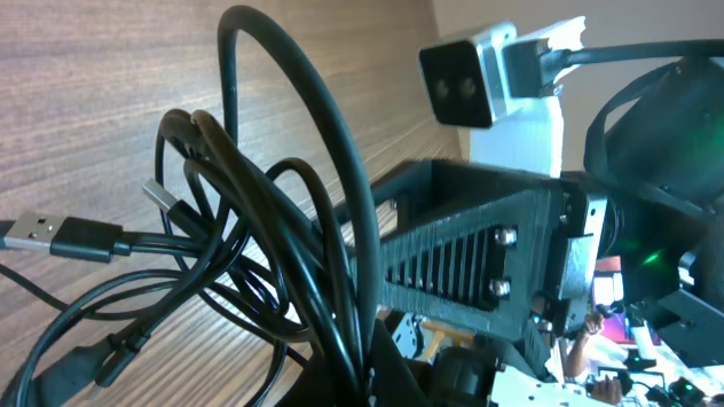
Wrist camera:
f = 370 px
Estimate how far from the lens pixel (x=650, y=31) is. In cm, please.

59.6

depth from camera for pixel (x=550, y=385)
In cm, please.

37.5

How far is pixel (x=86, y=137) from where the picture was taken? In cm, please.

24.0

